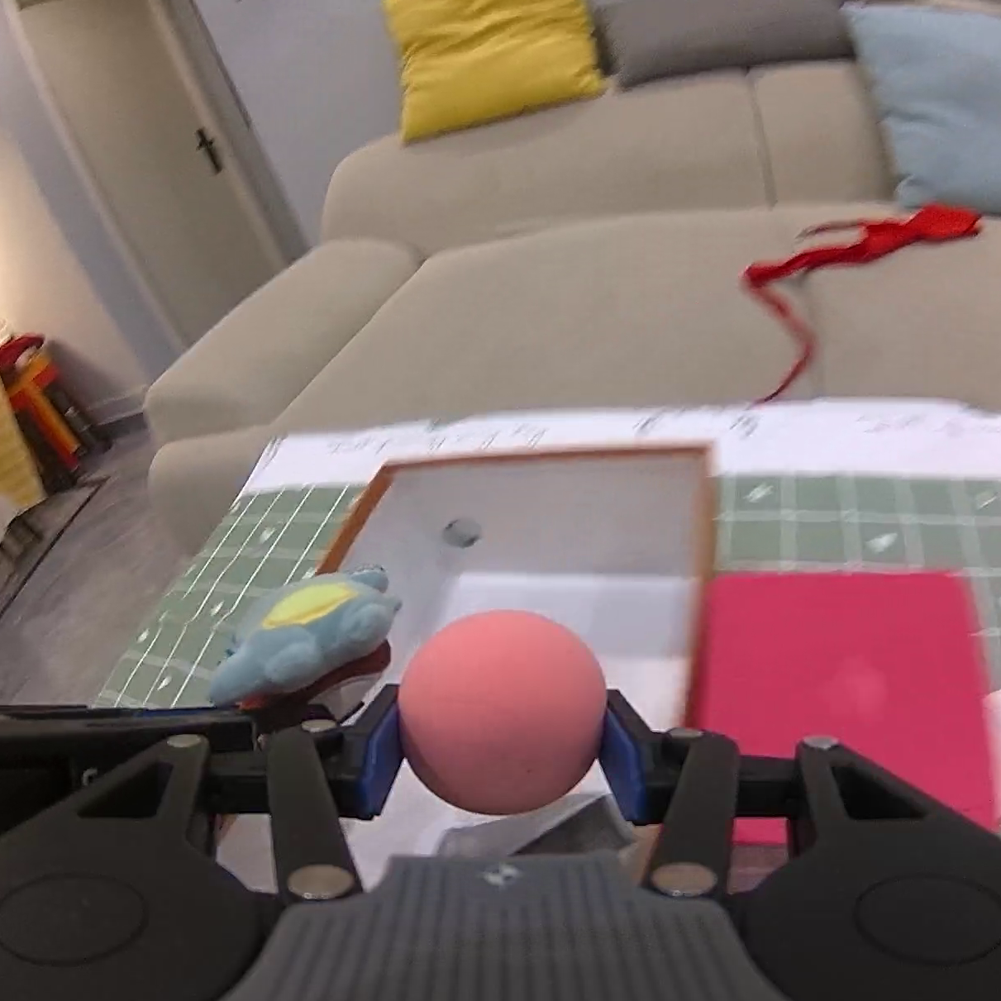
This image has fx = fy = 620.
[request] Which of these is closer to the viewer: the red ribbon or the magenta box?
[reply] The magenta box.
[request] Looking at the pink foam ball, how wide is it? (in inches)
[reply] 1.7 in.
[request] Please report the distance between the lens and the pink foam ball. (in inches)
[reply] 4.8 in.
